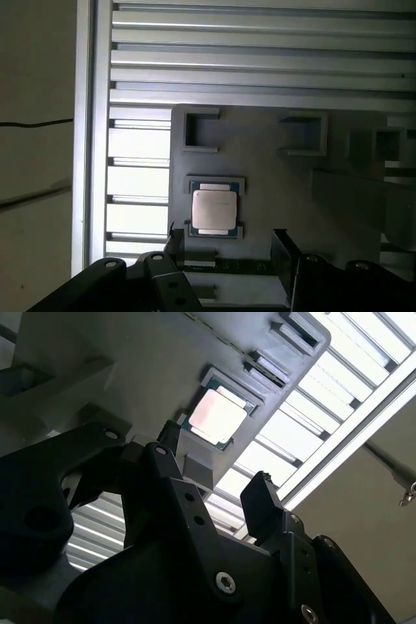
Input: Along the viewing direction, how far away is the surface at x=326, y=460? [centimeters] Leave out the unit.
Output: 28
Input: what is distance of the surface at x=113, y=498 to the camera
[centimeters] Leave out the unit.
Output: 30
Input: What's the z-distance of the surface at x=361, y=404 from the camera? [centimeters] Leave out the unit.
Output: 25
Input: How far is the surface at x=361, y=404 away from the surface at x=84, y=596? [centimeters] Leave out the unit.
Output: 28
